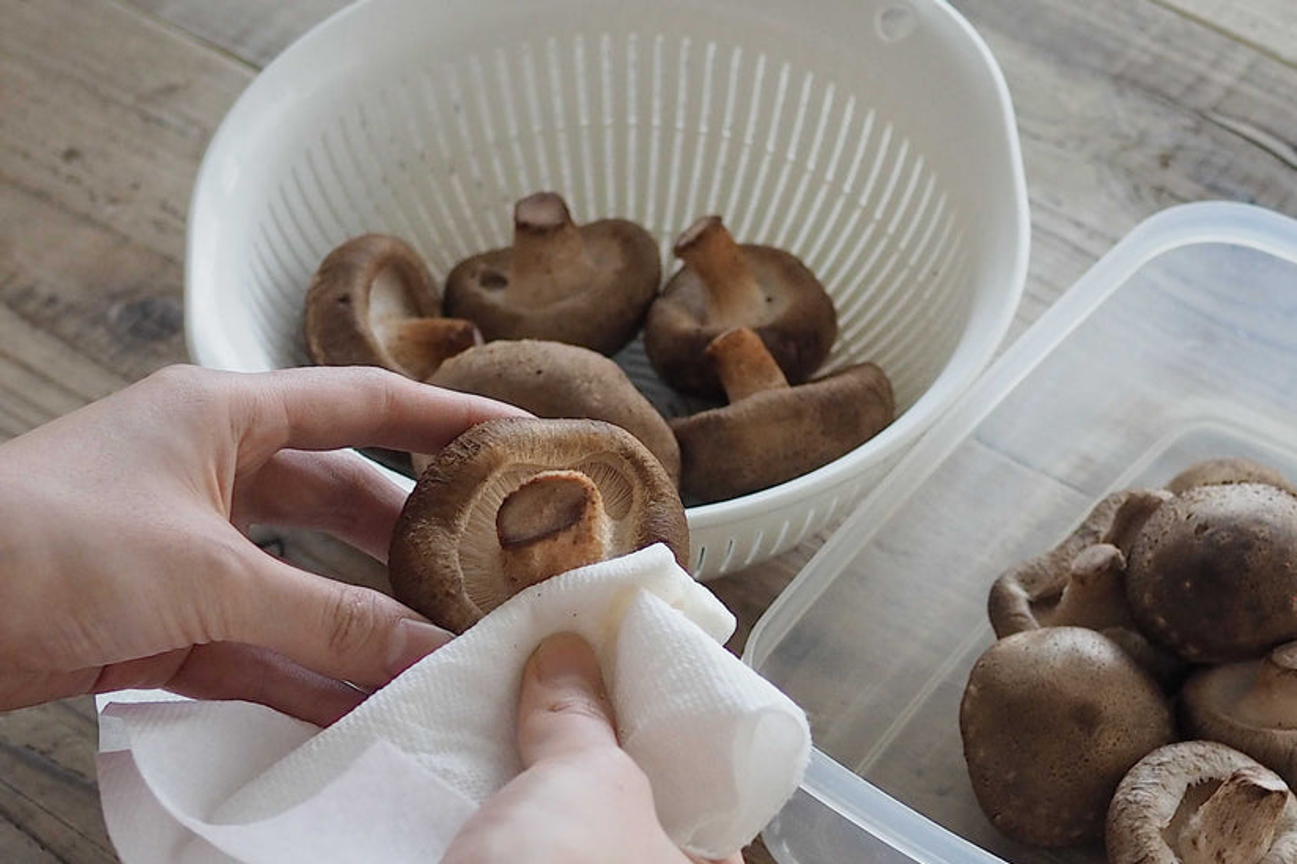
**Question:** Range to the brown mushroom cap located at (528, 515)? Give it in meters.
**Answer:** 0.523 m

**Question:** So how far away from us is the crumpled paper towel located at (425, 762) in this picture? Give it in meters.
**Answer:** 0.494 m

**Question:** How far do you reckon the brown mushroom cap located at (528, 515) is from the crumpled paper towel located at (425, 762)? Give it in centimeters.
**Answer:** 5.9 cm

